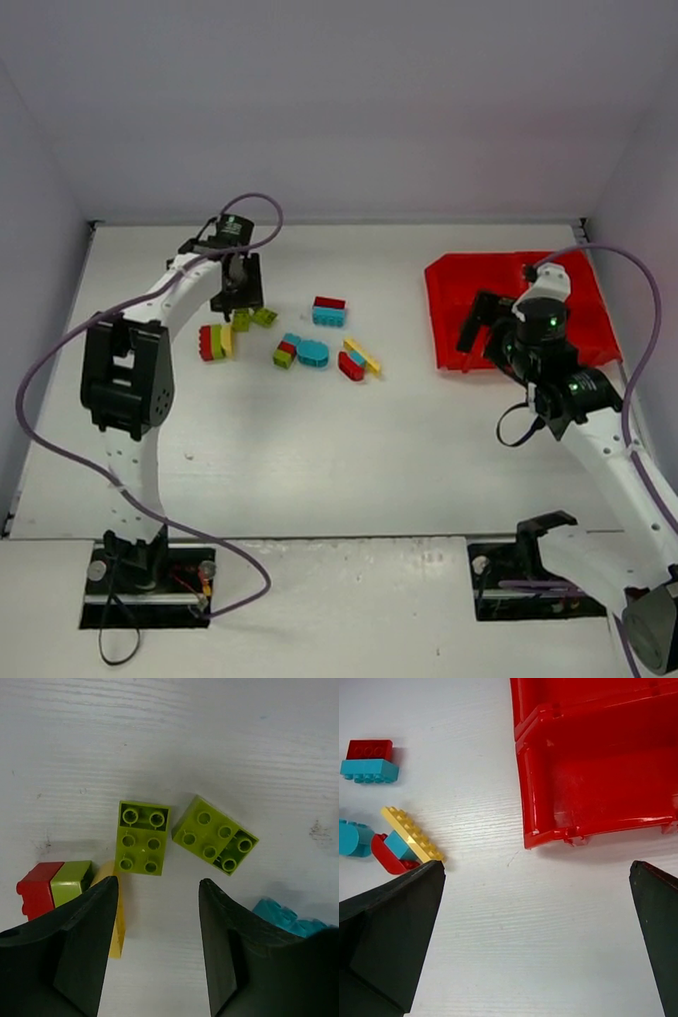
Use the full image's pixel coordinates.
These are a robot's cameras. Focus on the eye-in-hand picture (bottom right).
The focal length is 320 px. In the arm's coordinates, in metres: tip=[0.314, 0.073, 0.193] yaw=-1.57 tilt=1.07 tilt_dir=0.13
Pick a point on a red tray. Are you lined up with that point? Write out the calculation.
Red tray: at (520, 752)
Spot straight below the gripper: (580, 878)
Offset right in the picture ≈ -0.055 m
Offset up in the picture ≈ 0.131 m
Picture right, in the arm's axes = (cos(yaw), sin(yaw)) = (cos(-1.57), sin(-1.57)) = (0.001, -1.000)
Picture up, in the arm's axes = (-sin(yaw), cos(yaw)) = (1.000, 0.001)
Move = offset right * picture right + offset up * picture up = -0.055 * (0.001, -1.000) + 0.131 * (1.000, 0.001) = (0.131, 0.055) m
Goal = tip + move = (0.314, 0.073) + (0.131, 0.055) = (0.445, 0.128) m
Distance to move = sqrt(0.131^2 + 0.055^2) = 0.142 m
Lined up (within 0.02 m)? 0.142 >= 0.02, so no
